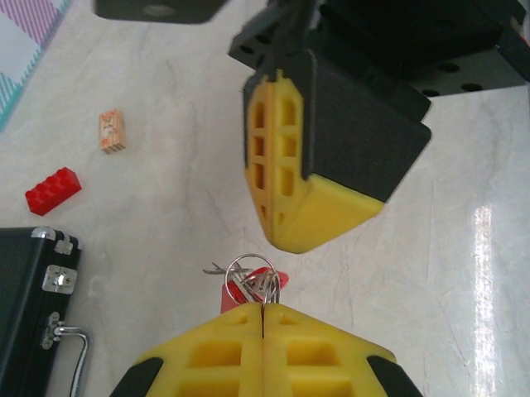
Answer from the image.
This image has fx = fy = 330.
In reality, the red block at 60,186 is 3 centimeters wide.
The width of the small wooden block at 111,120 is 3 centimeters.
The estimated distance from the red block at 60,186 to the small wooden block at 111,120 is 11 centimeters.
